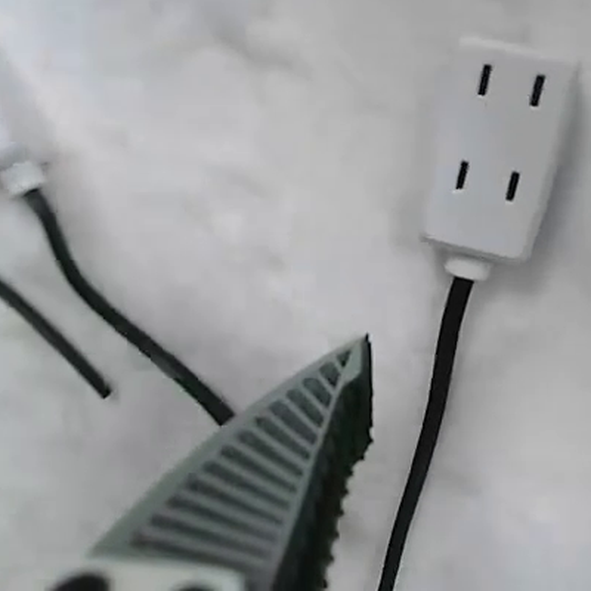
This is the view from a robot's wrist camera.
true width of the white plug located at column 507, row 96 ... 1.0 inches.
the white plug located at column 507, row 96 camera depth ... 5.8 inches.
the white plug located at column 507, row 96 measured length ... 2.1 inches.
